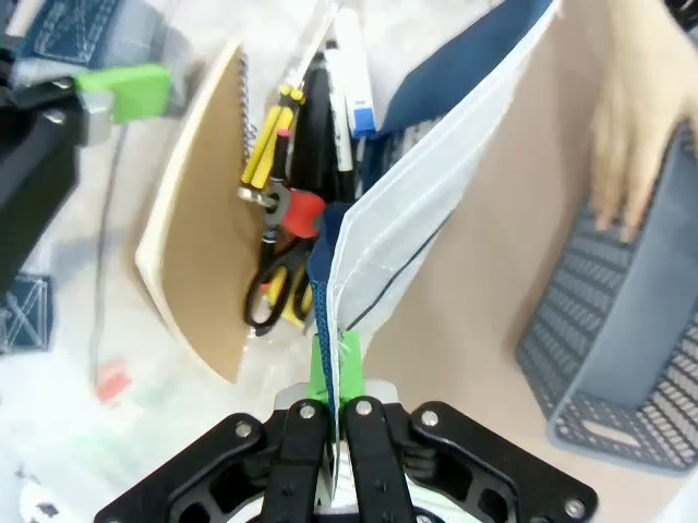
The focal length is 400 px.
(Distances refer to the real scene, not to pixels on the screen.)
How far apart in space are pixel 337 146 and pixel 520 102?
0.197 metres

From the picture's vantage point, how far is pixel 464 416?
98mm

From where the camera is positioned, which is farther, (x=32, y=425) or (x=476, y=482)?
(x=32, y=425)

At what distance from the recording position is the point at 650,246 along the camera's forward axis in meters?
0.336

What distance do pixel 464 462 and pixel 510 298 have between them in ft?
0.985

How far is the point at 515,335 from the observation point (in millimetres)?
364

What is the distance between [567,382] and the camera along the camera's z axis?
0.787 ft

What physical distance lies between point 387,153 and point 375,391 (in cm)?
16.0

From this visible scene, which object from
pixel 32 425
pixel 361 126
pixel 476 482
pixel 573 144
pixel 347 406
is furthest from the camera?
pixel 32 425

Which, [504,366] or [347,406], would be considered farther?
[504,366]

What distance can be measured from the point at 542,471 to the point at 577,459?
431mm

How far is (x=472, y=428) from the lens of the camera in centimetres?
9.3

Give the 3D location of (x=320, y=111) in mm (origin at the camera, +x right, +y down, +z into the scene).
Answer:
(-20, -106, 250)

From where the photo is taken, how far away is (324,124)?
25.1cm

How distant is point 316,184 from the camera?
254 mm

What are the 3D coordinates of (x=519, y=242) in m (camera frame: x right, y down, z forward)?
(0.160, -0.025, 0.348)

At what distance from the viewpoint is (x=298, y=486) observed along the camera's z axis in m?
0.077

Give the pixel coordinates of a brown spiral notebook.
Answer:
[195, 229]
